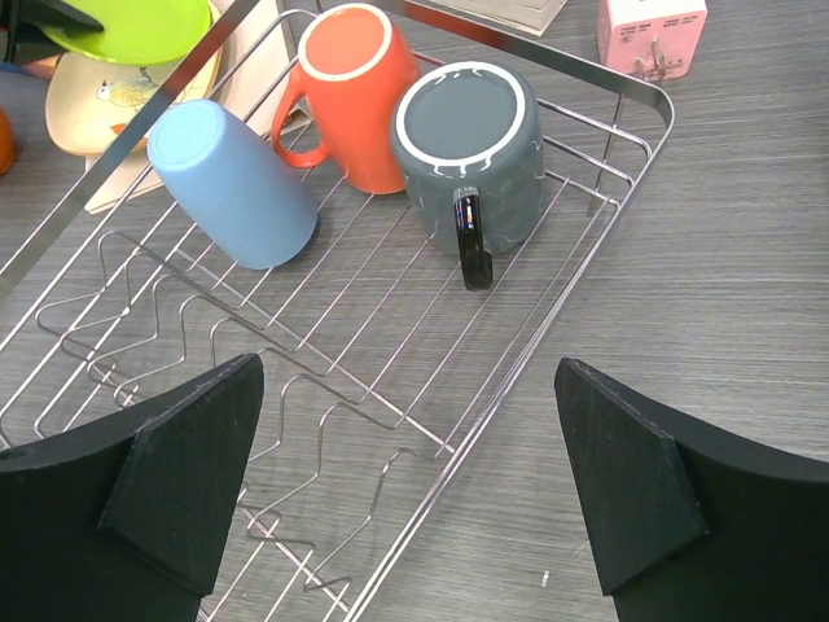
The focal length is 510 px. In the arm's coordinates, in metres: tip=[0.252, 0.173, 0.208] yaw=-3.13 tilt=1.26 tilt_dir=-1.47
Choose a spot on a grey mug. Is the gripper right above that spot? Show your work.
Grey mug: at (466, 149)
Going straight down, the gripper lands at: (491, 446)
Gap right in the picture ≈ 0.010 m (measured in the arm's xy plane; from this camera angle, the point appears left of the landing spot)
Gap up in the picture ≈ 0.138 m
Picture right, in the arm's axes = (cos(yaw), sin(yaw)) = (cos(-3.13), sin(-3.13)) = (-1.000, -0.012)
Picture up, in the arm's axes = (-sin(yaw), cos(yaw)) = (0.012, -1.000)
Move = gap right × picture right + gap up × picture up = 0.010 × (-1.000, -0.012) + 0.138 × (0.012, -1.000) = (-0.008, -0.138) m
Target = tip + move = (0.252, 0.173) + (-0.008, -0.138) = (0.244, 0.035) m
Length of the move = √((-0.008)² + (-0.138)²) = 0.138 m
Lined up (within 0.02 m)? 0.138 ≥ 0.02, so no
